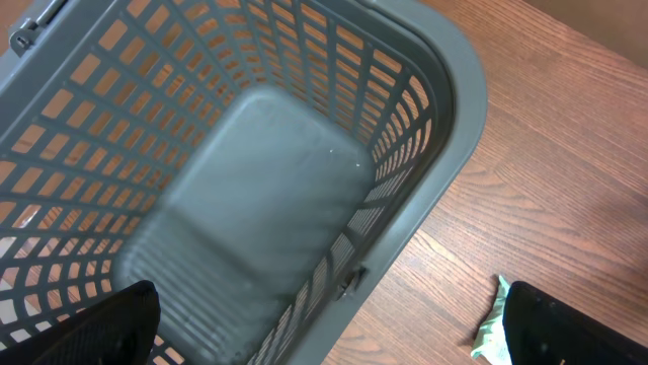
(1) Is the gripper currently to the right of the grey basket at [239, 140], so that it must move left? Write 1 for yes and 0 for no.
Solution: 1
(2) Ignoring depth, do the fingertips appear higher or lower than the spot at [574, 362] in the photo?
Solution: higher
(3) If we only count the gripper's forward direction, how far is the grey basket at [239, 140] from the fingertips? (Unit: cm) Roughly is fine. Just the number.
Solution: 38
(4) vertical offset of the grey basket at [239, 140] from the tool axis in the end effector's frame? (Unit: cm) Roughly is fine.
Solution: 8 down
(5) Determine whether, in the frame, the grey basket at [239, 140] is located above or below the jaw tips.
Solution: above
